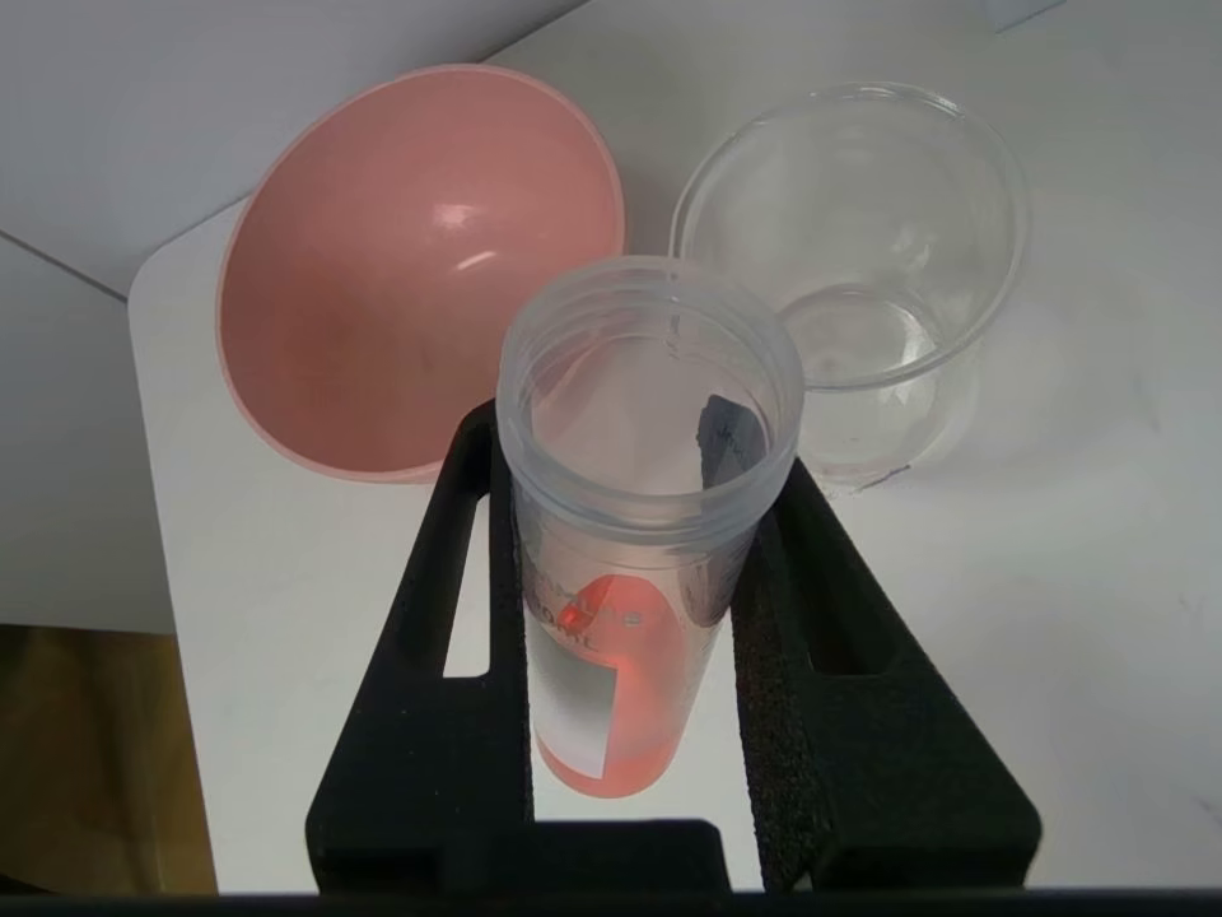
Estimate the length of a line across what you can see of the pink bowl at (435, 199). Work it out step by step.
True size ~ 14.9 cm
Opposite edges: (259, 434), (549, 86)
Apparent size = sqrt((549 - 259)**2 + (434 - 86)**2) = 453 px
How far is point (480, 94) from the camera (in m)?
0.289
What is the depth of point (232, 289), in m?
0.297
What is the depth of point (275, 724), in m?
0.331
